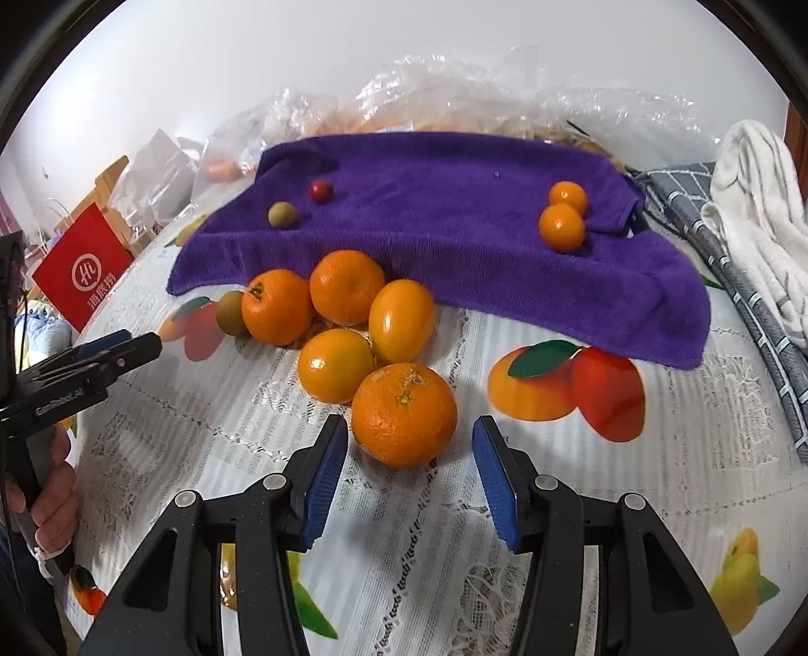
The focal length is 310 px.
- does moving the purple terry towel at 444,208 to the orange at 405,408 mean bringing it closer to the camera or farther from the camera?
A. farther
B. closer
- B
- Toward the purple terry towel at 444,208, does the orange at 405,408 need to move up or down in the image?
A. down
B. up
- B
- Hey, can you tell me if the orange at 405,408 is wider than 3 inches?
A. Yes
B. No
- B
